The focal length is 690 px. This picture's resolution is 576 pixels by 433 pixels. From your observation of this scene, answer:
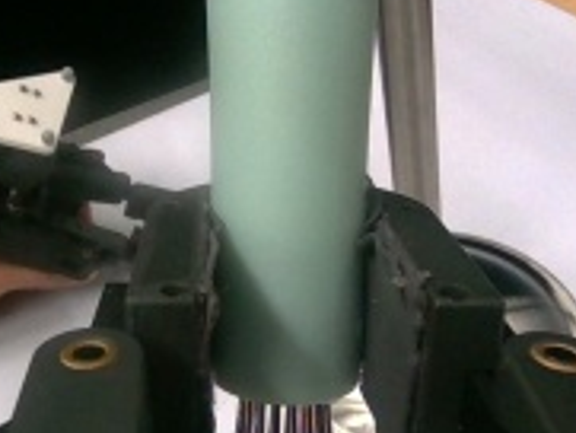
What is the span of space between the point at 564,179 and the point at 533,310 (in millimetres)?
103

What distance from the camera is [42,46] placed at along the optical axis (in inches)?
48.90

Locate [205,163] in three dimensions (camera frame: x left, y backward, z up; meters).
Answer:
(0.060, -0.495, 0.038)

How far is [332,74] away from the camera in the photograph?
89mm

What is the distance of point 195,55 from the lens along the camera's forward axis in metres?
1.408

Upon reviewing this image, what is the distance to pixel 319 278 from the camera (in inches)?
3.75

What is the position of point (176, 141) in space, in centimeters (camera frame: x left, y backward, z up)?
(8.5, -51.9, 5.7)

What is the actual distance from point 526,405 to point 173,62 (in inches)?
54.63

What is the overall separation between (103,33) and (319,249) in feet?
4.229

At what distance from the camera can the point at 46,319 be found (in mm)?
412

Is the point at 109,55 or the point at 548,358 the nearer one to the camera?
the point at 548,358

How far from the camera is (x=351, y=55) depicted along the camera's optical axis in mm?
90

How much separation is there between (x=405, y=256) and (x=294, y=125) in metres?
0.022

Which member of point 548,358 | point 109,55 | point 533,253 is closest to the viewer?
point 548,358

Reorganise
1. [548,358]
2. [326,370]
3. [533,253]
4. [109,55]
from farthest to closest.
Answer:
[109,55], [533,253], [326,370], [548,358]

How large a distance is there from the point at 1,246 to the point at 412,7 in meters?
0.249

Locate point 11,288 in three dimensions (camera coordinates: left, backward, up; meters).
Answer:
(0.159, -0.382, -0.041)

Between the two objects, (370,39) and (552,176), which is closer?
(370,39)

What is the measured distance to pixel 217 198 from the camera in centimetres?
9.6

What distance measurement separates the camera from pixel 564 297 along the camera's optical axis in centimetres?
36.0

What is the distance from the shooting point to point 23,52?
4.047 feet

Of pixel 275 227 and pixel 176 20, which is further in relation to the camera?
pixel 176 20
